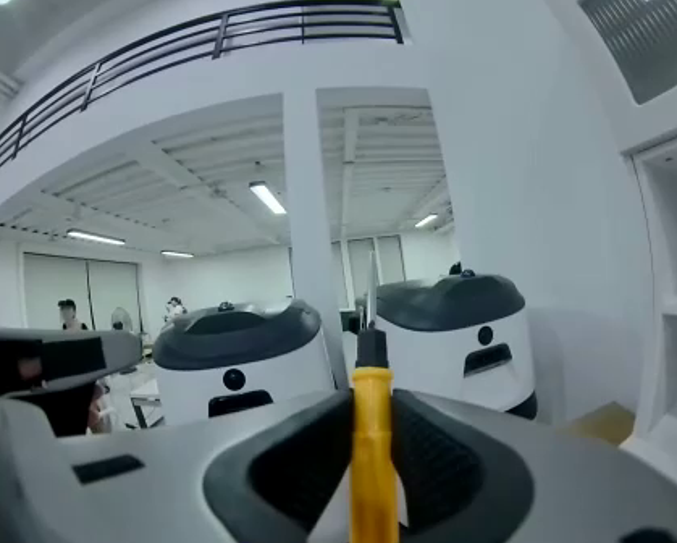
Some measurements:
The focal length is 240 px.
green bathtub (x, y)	no green bathtub visible
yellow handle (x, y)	(372, 477)
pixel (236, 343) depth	60.5 cm
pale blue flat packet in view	no
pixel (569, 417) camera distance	58.0 cm
